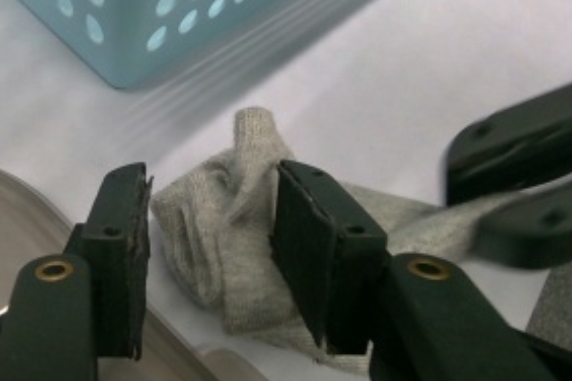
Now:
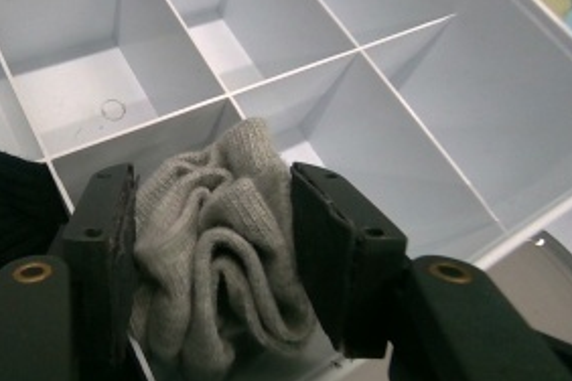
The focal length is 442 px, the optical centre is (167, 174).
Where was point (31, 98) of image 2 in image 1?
out of view
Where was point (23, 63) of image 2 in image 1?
out of view
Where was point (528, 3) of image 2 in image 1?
out of view
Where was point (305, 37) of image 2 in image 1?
out of view
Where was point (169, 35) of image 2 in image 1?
out of view
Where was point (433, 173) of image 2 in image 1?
out of view
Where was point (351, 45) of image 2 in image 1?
out of view
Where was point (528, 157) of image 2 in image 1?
out of view
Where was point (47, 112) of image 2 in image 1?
out of view
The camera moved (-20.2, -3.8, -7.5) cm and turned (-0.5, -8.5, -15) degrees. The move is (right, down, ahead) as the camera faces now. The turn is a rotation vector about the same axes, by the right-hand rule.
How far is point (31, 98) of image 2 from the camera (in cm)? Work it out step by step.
In image 1: out of view, so can't triangulate
Estimated depth: about 19.2 cm
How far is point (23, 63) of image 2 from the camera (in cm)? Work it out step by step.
In image 1: out of view, so can't triangulate
Estimated depth: about 19.6 cm
